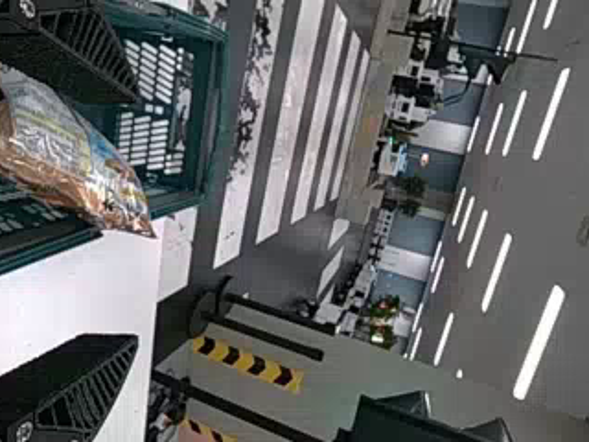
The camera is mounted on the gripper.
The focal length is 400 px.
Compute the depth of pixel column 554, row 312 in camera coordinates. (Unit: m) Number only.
3.731
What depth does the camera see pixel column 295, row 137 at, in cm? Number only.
367.8
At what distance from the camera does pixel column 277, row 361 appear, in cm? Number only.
273.8
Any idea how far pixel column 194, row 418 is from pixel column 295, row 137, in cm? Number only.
245.7
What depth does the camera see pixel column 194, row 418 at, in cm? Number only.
284.2
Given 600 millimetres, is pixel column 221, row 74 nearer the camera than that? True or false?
True.
